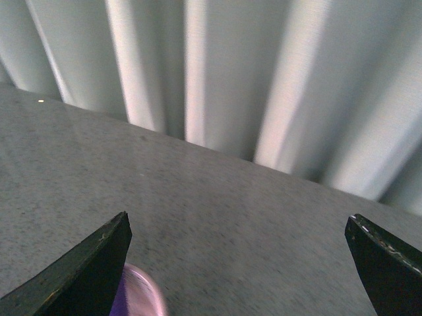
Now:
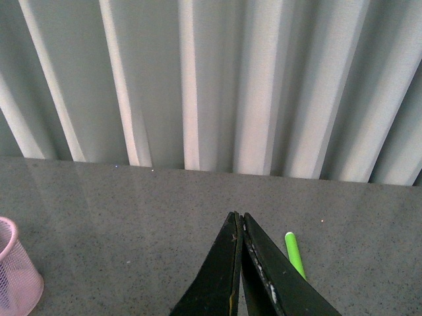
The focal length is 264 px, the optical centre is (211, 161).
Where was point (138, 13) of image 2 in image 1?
out of view
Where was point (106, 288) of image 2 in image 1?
out of view
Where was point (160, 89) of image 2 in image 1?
[354, 71]
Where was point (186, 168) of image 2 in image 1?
[341, 188]
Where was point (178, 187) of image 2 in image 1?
[337, 221]
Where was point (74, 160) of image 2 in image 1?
[189, 141]
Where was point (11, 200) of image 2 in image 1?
[117, 187]
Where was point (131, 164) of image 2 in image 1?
[262, 163]
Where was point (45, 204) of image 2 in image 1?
[159, 205]
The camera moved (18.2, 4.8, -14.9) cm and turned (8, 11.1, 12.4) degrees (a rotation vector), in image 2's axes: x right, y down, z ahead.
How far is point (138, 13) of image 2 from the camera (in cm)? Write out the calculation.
Match in image 1: out of view, so can't triangulate
Depth ~ 41.8 cm
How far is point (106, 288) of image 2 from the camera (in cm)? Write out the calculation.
Match in image 1: out of view, so can't triangulate
Depth ~ 33.3 cm
